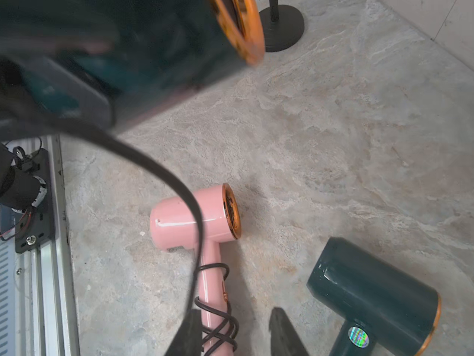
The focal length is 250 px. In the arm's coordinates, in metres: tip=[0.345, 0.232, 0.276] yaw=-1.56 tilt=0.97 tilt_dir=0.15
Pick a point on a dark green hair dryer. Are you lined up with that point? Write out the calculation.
Dark green hair dryer: pixel (388, 305)
Going straight down, the gripper lands at: (275, 322)
Offset right in the image ≈ 0.116 m
Offset up in the image ≈ 0.014 m
Image right, in the arm's axes = (cos(yaw), sin(yaw)) = (cos(-1.56), sin(-1.56)) = (0.011, -1.000)
Image up, in the arm's axes = (-sin(yaw), cos(yaw)) = (1.000, 0.011)
Move = offset right × image right + offset up × image up = 0.116 × (0.011, -1.000) + 0.014 × (1.000, 0.011) = (0.015, -0.116) m
Goal = tip + move = (0.345, 0.232) + (0.015, -0.116) = (0.360, 0.116) m
Length of the move = √(0.015² + (-0.116)²) = 0.117 m
Lined up (within 0.02 m)? 0.117 ≥ 0.02, so no
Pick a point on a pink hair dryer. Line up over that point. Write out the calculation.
Pink hair dryer: pixel (172, 226)
Going straight down, the gripper lands at: (275, 322)
Offset right in the image ≈ -0.124 m
Offset up in the image ≈ 0.101 m
Image right, in the arm's axes = (cos(yaw), sin(yaw)) = (cos(-1.56), sin(-1.56)) = (0.011, -1.000)
Image up, in the arm's axes = (-sin(yaw), cos(yaw)) = (1.000, 0.011)
Move = offset right × image right + offset up × image up = -0.124 × (0.011, -1.000) + 0.101 × (1.000, 0.011) = (0.100, 0.125) m
Goal = tip + move = (0.345, 0.232) + (0.100, 0.125) = (0.445, 0.357) m
Length of the move = √(0.100² + 0.125²) = 0.160 m
Lined up already (within 0.02 m)? 0.160 ≥ 0.02, so no
